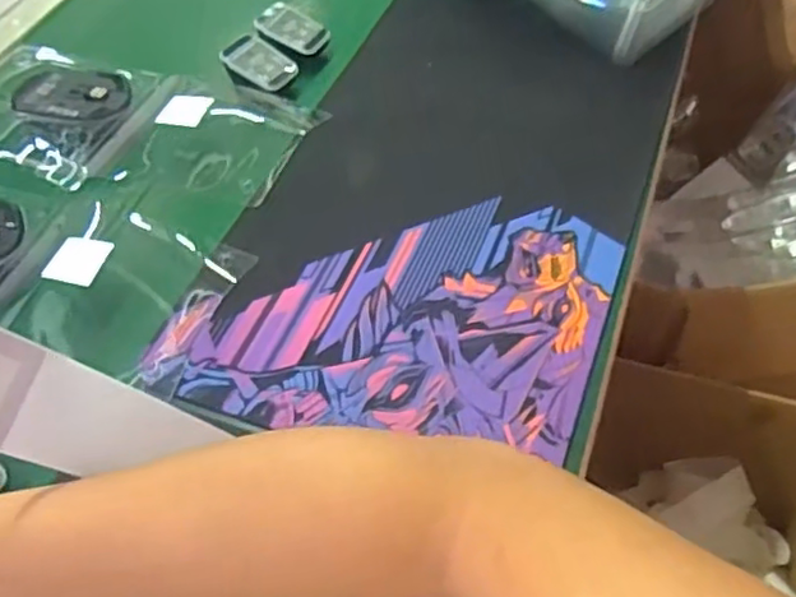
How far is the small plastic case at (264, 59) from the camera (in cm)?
72.4
